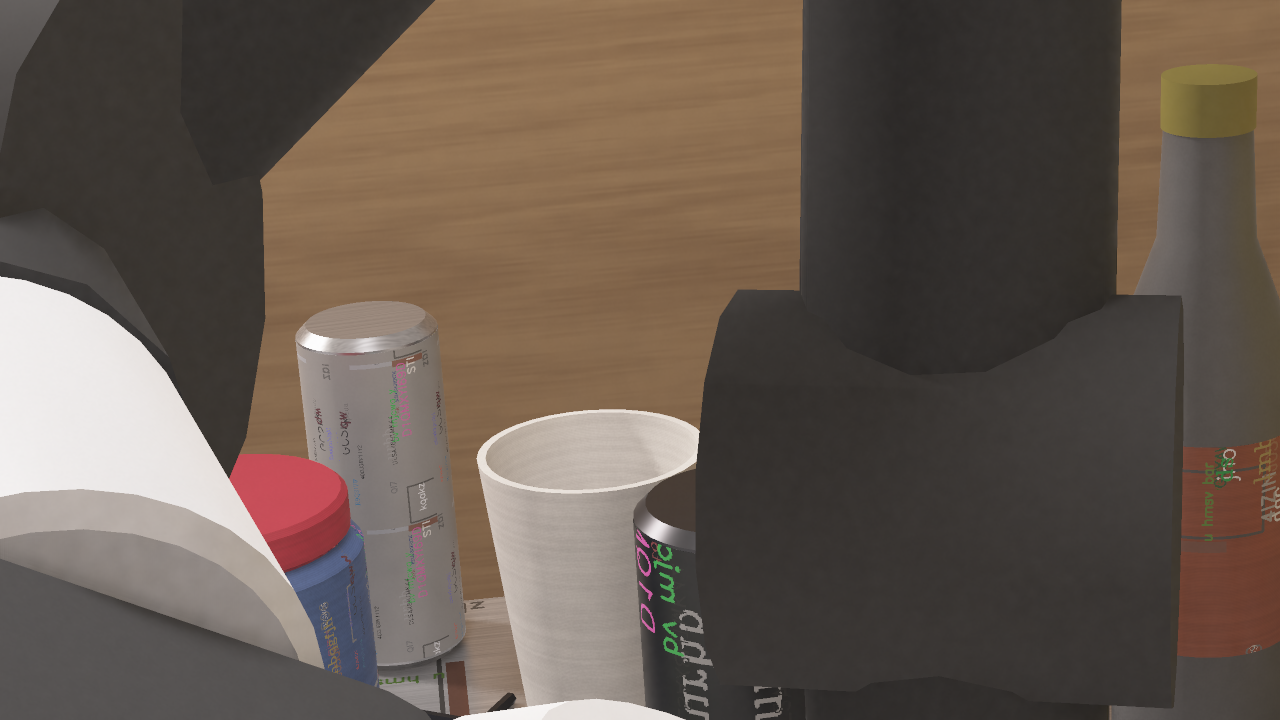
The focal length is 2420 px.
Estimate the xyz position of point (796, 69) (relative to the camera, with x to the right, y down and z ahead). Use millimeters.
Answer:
(81, -150, 1248)

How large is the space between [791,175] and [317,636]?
551 mm

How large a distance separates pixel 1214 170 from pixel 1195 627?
153mm

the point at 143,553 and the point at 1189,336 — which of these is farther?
the point at 1189,336

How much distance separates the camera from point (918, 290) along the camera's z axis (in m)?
0.504

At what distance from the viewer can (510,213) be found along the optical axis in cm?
125.5

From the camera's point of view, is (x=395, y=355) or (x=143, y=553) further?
(x=395, y=355)

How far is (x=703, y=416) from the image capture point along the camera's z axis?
20.12 inches

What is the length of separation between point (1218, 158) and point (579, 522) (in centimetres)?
23.6

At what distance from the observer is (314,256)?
125.0 cm

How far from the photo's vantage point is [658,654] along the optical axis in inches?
29.35

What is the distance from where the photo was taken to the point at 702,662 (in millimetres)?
734

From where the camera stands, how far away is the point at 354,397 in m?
0.885

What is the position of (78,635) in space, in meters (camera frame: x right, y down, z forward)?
(-0.054, 0.027, 0.235)

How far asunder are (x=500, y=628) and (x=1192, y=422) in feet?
0.996

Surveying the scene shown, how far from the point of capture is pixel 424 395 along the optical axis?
89.6 cm

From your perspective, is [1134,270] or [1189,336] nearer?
[1189,336]
